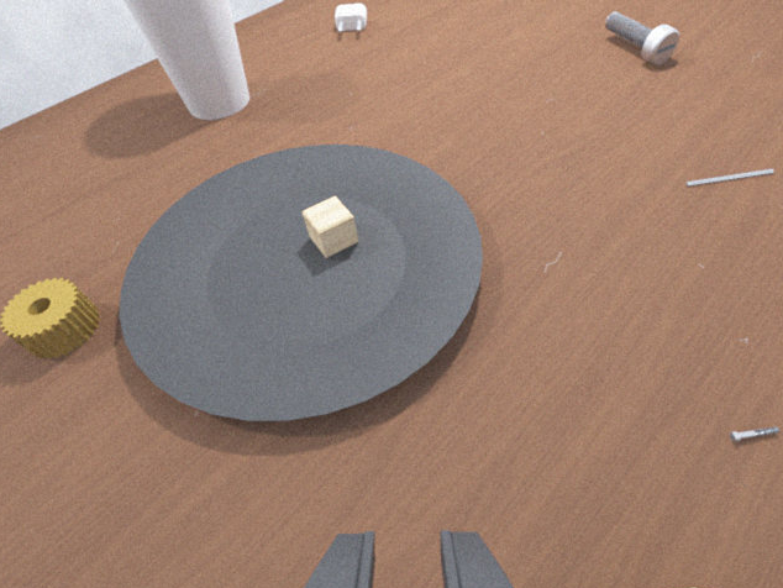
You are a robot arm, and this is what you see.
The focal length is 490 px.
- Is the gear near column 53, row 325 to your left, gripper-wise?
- yes
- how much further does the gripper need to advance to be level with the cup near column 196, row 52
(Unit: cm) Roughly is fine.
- roughly 29 centimetres
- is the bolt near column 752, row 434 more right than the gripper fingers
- yes
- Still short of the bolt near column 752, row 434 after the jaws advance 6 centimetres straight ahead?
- yes
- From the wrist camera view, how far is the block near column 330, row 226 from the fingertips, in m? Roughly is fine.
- roughly 0.22 metres
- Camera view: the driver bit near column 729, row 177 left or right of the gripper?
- right
